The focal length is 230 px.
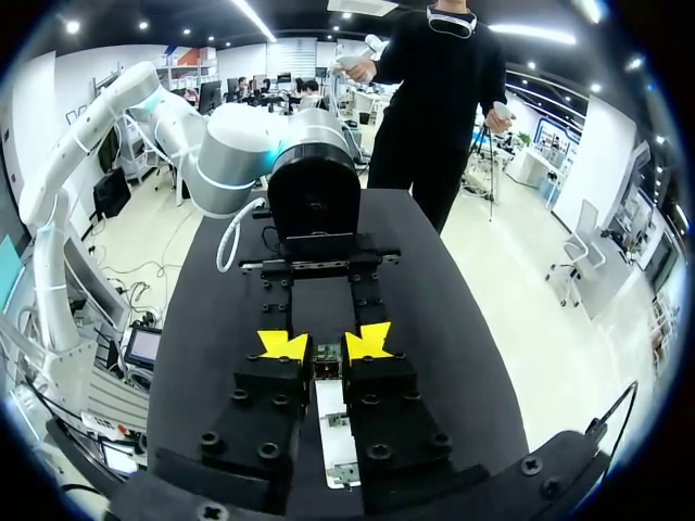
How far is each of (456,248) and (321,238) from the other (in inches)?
74.95

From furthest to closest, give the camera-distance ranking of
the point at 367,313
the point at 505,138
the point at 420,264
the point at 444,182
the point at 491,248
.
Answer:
the point at 505,138, the point at 491,248, the point at 444,182, the point at 420,264, the point at 367,313

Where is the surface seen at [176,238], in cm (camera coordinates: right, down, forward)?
(-138.6, -13.8, 166.4)

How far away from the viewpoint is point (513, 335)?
45.90 inches

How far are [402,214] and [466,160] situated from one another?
0.484m

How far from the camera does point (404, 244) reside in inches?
21.98

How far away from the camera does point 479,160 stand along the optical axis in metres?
3.266

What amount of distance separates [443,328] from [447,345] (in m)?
0.038

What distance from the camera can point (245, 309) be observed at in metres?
0.411

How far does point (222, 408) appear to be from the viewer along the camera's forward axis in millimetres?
272

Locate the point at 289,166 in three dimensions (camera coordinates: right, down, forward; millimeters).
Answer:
(-29, -56, 137)

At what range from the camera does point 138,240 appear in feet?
5.326

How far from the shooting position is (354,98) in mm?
4518

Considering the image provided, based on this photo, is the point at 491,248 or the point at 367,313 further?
the point at 491,248

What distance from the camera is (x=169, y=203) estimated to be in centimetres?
204.6

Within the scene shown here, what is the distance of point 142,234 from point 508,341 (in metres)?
3.216
